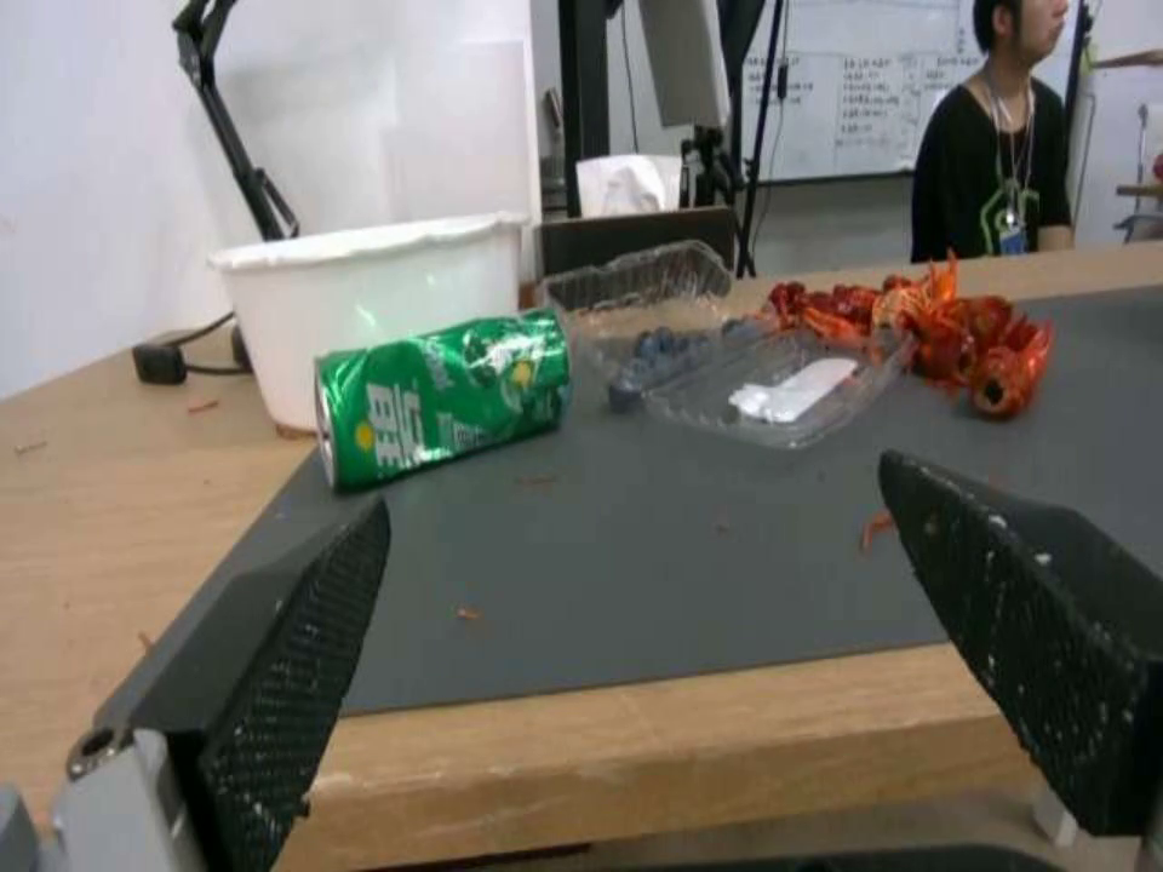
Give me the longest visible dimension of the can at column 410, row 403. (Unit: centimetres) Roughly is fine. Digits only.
14
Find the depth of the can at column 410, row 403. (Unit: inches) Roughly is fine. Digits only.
13
